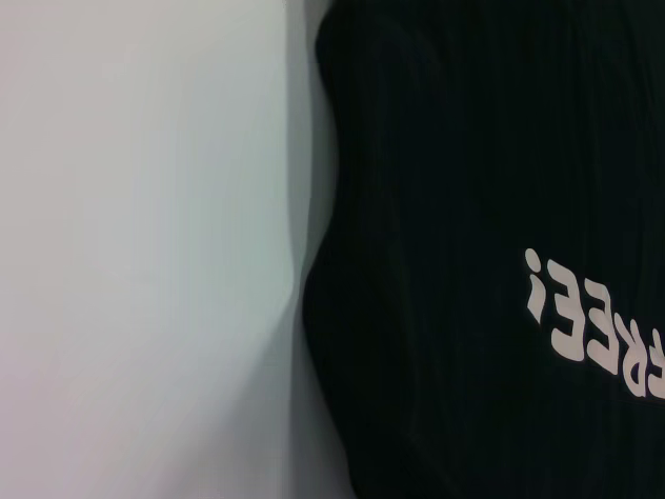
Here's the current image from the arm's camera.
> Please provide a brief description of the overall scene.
A very dark piece of fabric, possibly a shirt, fills the right side of the view and bears part of a pale printed word. The left side shows a plain, smooth, pale surface with soft shadows along the wavy edge of the fabric.
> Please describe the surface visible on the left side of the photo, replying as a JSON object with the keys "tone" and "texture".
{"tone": "pale, whitish", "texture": "smooth and plain"}
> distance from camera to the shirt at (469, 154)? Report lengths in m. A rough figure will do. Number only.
0.32
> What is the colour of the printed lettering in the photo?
The printed lettering is white or off-white.
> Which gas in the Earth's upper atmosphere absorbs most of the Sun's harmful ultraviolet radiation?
Ozone absorbs most of the Sun's harmful ultraviolet radiation.
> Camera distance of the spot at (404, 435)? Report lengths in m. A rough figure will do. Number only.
0.22
